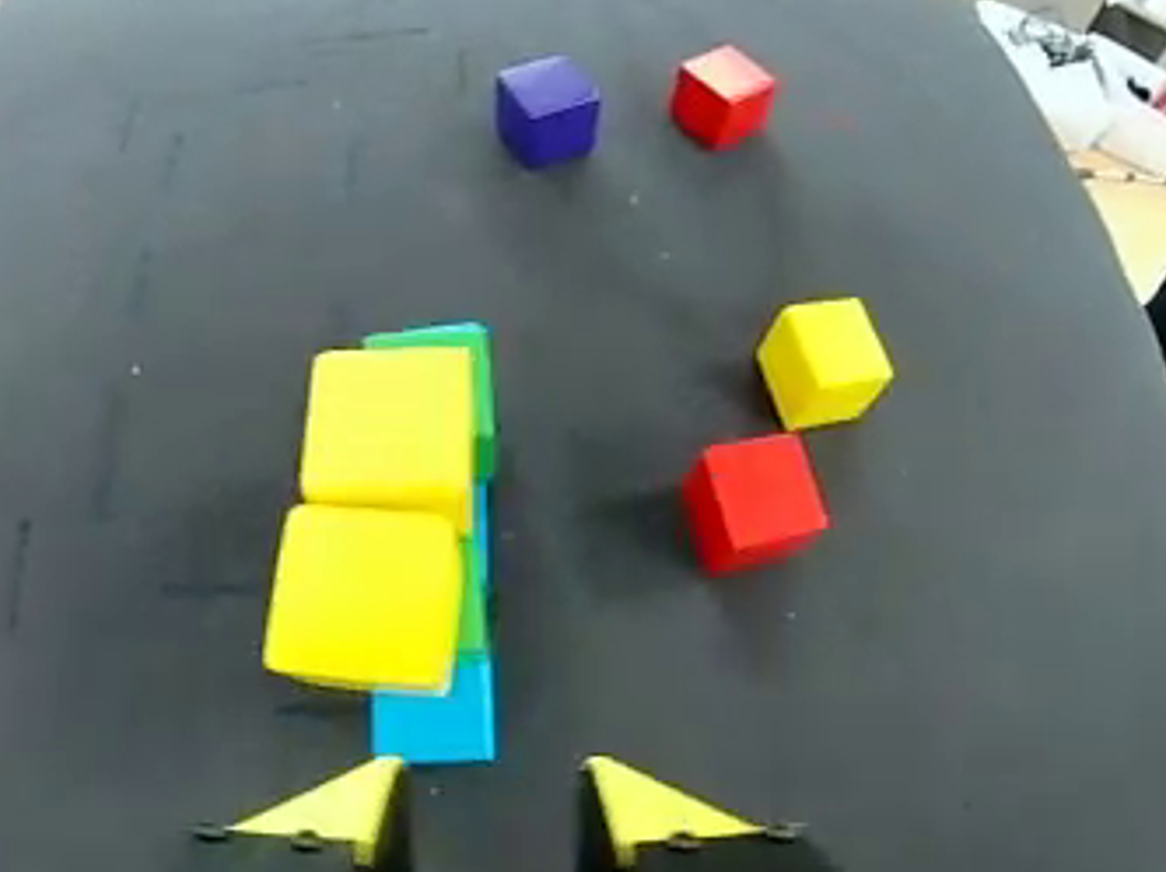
the yellow cube near (369, 579)_width (mm): 35
the purple cube near (547, 103) z-depth (mm): 251
which nearer the red cube near (751, 492) or the yellow cube near (369, 579): yellow cube
the blue cube near (446, 726) range from camera (mm): 176
